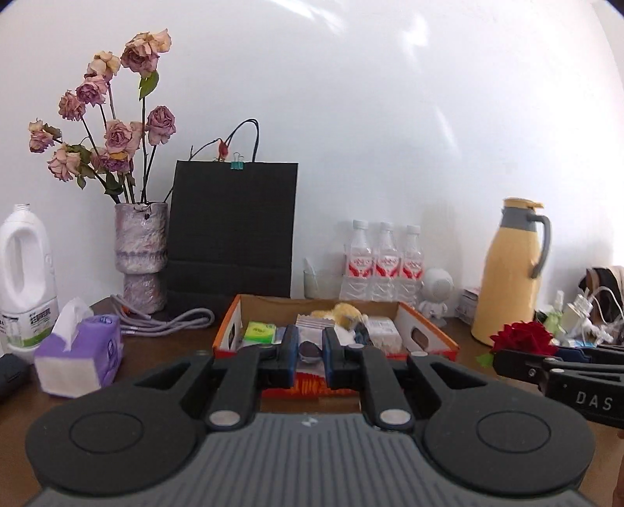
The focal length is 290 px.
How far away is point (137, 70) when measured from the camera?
318 mm

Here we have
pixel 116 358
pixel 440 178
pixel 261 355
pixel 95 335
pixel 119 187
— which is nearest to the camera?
pixel 261 355

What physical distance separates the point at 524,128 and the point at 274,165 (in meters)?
0.746

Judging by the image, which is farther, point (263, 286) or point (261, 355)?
point (263, 286)

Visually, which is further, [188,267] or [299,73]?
[299,73]

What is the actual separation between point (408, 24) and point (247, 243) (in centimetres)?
71.9

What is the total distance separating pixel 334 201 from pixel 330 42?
1.341 ft

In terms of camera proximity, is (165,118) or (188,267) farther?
(188,267)

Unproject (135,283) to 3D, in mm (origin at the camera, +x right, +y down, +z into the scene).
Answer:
(-369, 48, 533)

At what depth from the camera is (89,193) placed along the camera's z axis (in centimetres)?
58.3

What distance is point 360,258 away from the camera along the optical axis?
60.7cm

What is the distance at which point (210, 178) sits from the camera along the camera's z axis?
1.697 feet

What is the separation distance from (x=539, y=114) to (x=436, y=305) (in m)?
0.716

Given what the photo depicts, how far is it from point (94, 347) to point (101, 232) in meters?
0.474

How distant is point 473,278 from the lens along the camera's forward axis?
68.9 centimetres

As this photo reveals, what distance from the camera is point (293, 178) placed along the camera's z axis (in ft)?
1.681

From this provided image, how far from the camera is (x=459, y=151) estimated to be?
2.072ft

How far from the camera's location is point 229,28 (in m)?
0.543

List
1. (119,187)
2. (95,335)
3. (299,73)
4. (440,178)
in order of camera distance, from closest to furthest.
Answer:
(95,335) → (119,187) → (299,73) → (440,178)

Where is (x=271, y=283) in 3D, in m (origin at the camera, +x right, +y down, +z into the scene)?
(-0.074, 0.043, 0.541)

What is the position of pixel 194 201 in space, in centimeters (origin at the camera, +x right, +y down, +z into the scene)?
(-22.2, -11.3, 51.7)

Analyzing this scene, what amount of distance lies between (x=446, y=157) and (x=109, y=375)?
2.610 feet

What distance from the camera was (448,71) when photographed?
59.2cm
